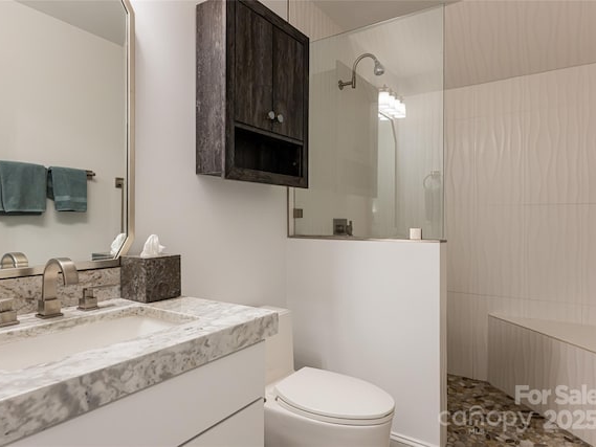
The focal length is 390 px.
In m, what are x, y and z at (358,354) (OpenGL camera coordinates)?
(0.31, -0.68, -2.02)

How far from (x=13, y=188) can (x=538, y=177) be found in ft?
9.77

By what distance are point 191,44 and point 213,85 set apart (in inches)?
8.9

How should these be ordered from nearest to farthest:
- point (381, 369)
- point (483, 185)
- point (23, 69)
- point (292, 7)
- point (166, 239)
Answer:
point (23, 69) < point (166, 239) < point (381, 369) < point (292, 7) < point (483, 185)

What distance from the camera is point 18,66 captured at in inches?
41.8

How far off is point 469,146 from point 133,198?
2.51 meters

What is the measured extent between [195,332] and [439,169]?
4.74ft

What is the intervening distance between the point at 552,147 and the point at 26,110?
2.99 meters

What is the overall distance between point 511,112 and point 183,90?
2.36m

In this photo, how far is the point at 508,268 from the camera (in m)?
2.82

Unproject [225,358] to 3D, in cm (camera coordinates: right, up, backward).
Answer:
(-18, -34, -96)

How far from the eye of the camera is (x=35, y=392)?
58cm

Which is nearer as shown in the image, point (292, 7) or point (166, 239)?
point (166, 239)

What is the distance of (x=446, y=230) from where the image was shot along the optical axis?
3.05m

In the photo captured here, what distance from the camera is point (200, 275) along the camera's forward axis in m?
1.67

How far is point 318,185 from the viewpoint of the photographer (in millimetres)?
2270

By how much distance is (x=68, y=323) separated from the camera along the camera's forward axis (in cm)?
104

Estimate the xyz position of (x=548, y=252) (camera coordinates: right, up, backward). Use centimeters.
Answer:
(171, -20, -269)

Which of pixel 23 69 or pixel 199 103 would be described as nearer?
pixel 23 69

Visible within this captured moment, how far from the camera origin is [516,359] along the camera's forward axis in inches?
102

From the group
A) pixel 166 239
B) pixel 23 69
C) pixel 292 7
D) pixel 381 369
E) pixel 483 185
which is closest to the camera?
pixel 23 69

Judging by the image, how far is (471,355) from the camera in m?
2.89
